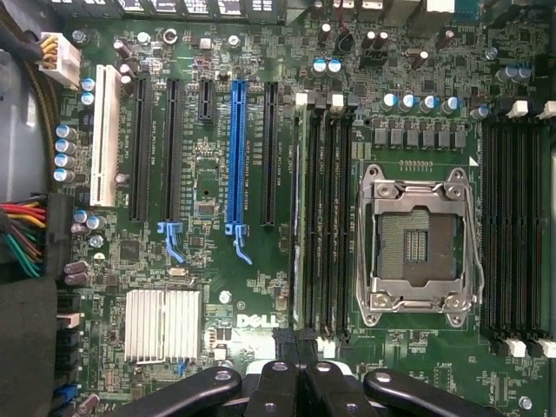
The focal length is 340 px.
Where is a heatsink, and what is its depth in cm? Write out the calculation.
Location: (162, 319)
Edge pixels: (125, 326), (199, 328)
Apparent size = √((199 - 125)² + (328 - 326)²) = 74 px
Real size ≈ 4.5 cm
Depth = focal length × real size / apparent size = 340 × 4.5 / 74 = 20.7 cm
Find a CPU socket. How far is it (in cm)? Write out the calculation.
Location: (415, 225)
Edge pixels: (419, 311), (420, 181)
Apparent size = √((420 - 419)² + (311 - 181)²) = 130 px
Real size ≈ 8.4 cm
Depth = focal length × real size / apparent size = 340 × 8.4 / 130 = 22.0 cm
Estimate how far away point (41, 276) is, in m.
0.185
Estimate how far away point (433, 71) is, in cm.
22.9
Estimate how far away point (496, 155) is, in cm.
22.8
